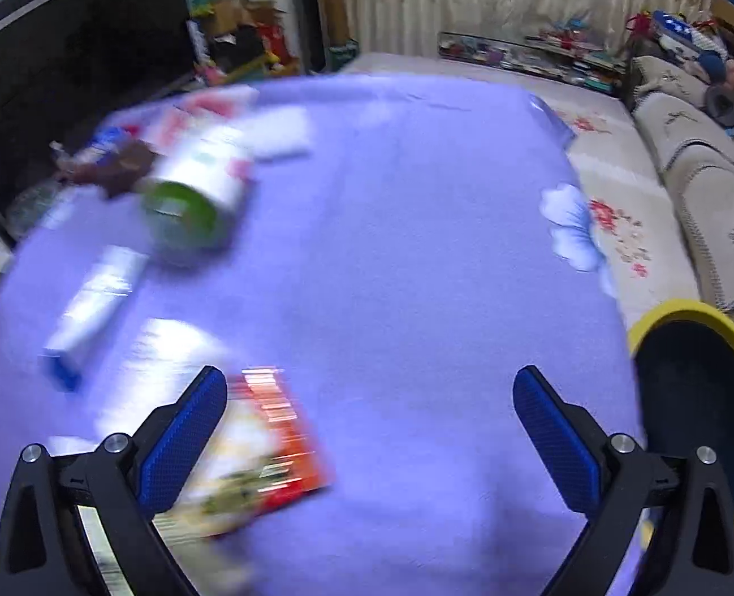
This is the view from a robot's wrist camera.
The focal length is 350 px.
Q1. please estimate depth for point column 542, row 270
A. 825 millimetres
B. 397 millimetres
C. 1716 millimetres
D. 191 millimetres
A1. D

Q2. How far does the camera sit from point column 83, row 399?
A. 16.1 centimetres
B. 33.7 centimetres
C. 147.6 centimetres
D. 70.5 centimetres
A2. A

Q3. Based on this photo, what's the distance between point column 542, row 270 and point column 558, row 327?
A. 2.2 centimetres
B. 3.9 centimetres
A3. B

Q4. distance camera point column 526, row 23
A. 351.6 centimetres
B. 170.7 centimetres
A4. B

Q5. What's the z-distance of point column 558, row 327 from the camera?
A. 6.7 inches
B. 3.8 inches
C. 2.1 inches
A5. A

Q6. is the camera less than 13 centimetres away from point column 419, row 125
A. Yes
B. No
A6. B

